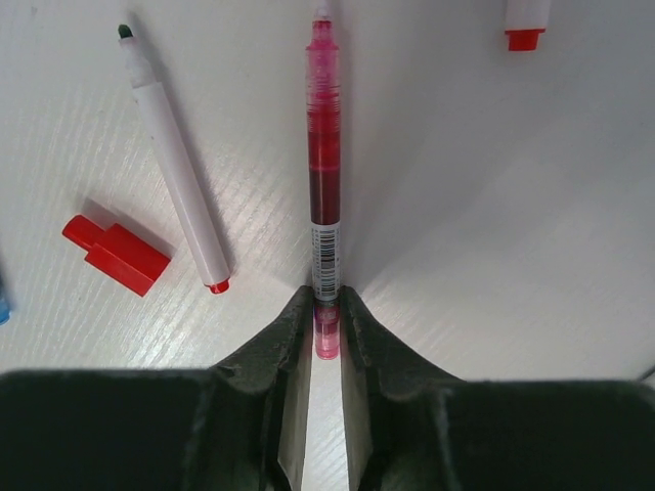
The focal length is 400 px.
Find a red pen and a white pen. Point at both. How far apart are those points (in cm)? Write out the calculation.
Red pen: pixel (323, 102), depth: about 11.0 cm
White pen: pixel (148, 92), depth: about 11.2 cm
Gap in the image plane: about 4.9 cm
Depth gap = 11.2 - 11.0 = 0.2 cm
Distance = sqrt(gap in the image plane^2 + depth gap^2) = sqrt(4.9^2 + 0.2^2) = 4.9 cm
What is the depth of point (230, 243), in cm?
14.0
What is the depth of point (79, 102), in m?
0.119
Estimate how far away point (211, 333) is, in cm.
16.1
